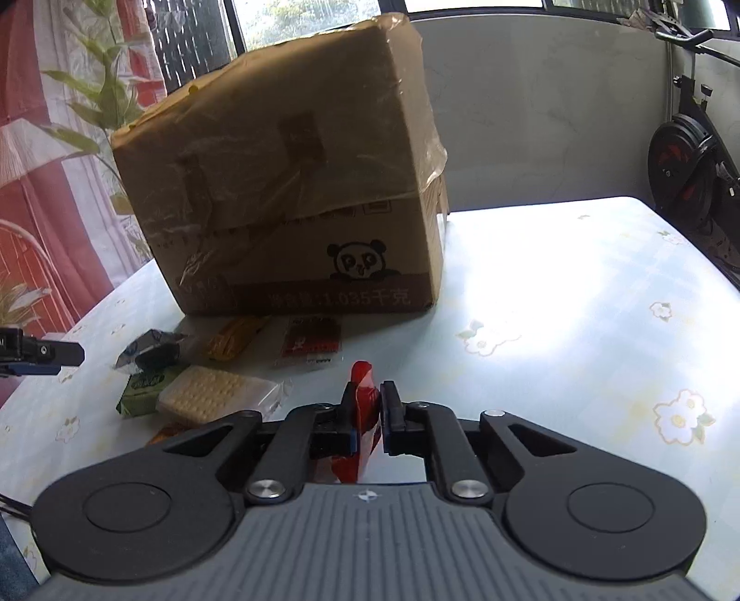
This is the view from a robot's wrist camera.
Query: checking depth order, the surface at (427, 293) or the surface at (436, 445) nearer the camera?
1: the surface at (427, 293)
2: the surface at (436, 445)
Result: 2
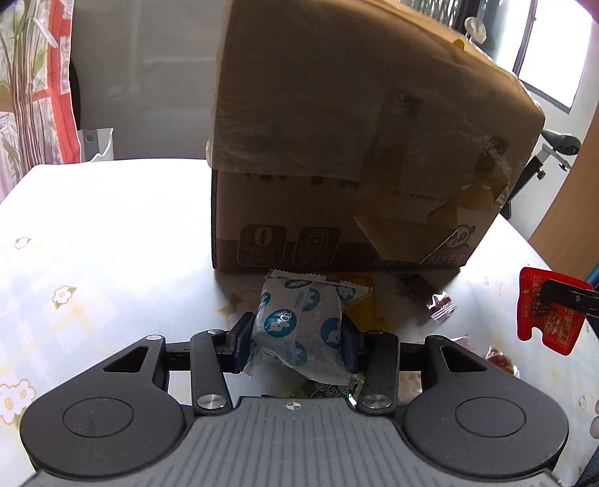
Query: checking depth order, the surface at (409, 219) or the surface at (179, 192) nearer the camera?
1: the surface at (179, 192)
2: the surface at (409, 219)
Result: 2
